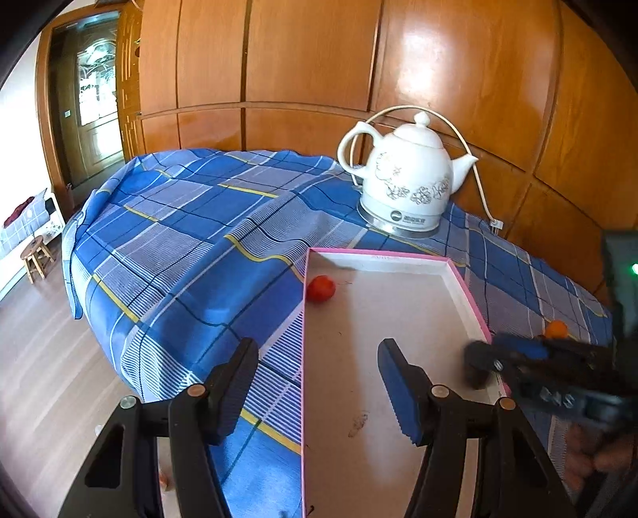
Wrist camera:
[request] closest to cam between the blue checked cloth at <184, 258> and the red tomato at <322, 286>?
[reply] the red tomato
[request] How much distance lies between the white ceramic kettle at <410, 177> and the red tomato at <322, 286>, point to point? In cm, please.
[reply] about 21.1 cm
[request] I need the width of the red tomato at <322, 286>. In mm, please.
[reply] about 30 mm
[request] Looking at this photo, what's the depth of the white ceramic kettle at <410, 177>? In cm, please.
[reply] about 31.2 cm
